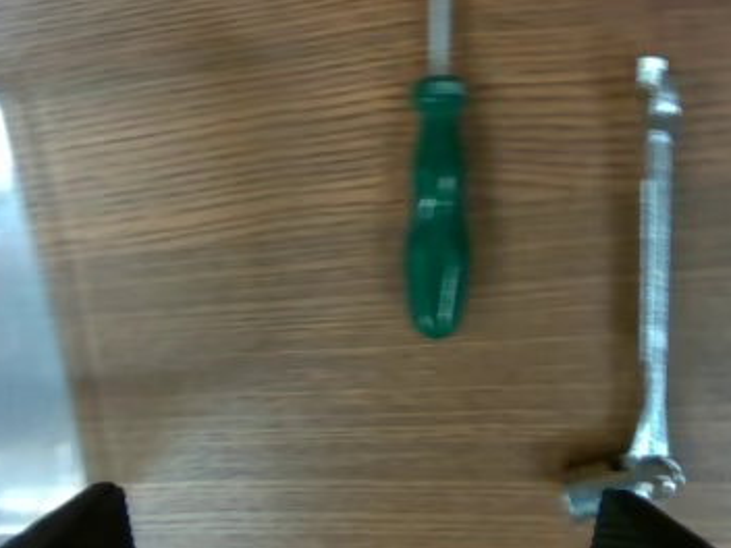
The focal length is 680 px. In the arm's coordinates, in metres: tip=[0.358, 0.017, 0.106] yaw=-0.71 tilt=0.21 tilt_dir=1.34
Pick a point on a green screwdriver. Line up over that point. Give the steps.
Green screwdriver: at (437, 235)
Where the gripper would land: (401, 306)
Error right in the image: about 0.010 m
Error up in the image: about 0.022 m
Image right, in the arm's axes = (cos(yaw), sin(yaw)) = (cos(-0.71), sin(-0.71)) = (0.758, -0.652)
Image up, in the arm's axes = (-sin(yaw), cos(yaw)) = (0.652, 0.758)
Move = error right * image right + error up * image up = 0.010 * (0.758, -0.652) + 0.022 * (0.652, 0.758) = (0.022, 0.010) m
New position = tip + move = (0.358, 0.017) + (0.022, 0.010) = (0.380, 0.027) m
Distance to move = sqrt(0.022^2 + 0.010^2) = 0.024 m
Lined up before moving (within 0.02 m)? 0.024 >= 0.02, so no
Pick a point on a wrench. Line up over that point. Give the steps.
Wrench: at (648, 474)
Where the gripper would land: (401, 306)
Error right in the image: about 0.078 m
Error up in the image: about -0.054 m
Image right, in the arm's axes = (cos(yaw), sin(yaw)) = (cos(-0.71), sin(-0.71)) = (0.758, -0.652)
Image up, in the arm's axes = (-sin(yaw), cos(yaw)) = (0.652, 0.758)
Move = error right * image right + error up * image up = 0.078 * (0.758, -0.652) + (-0.054) * (0.652, 0.758) = (0.024, -0.092) m
New position = tip + move = (0.358, 0.017) + (0.024, -0.092) = (0.382, -0.075) m
Distance to move = sqrt(0.024^2 + (-0.092)^2) = 0.095 m
Lined up before moving (within 0.02 m)? 0.095 >= 0.02, so no
